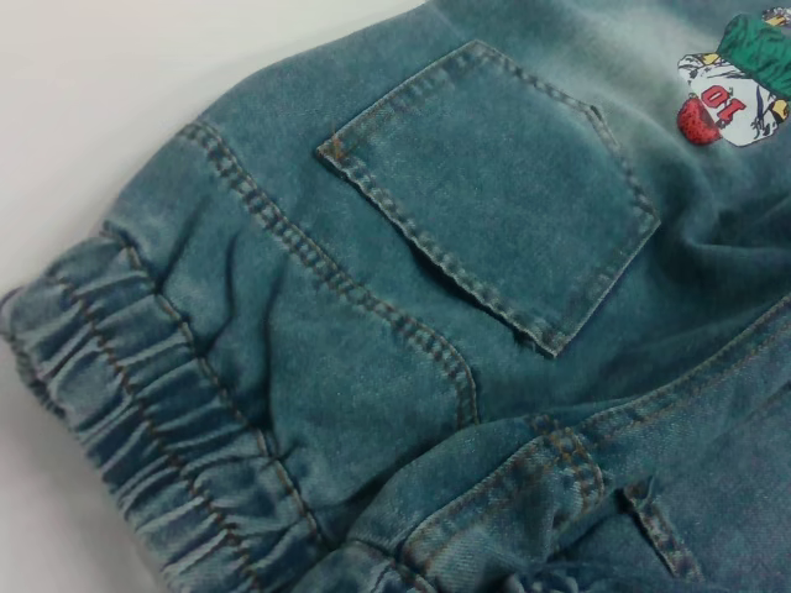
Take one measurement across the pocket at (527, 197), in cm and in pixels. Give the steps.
Actual size ~ 12.3 cm
Edges: (404, 83), (616, 280)
Apparent size = sqrt((616 - 404)**2 + (280 - 83)**2) = 289 px
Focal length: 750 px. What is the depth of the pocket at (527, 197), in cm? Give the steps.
Distance from the camera = focal length * actual size / apparent size = 750 * 12.3 / 289 = 31.9 cm
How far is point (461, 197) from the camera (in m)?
0.312
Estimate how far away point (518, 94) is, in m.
0.347
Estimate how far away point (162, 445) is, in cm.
22.1
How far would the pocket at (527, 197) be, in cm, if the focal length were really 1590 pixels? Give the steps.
Distance from the camera = focal length * actual size / apparent size = 1590 * 12.3 / 289 = 67.7 cm
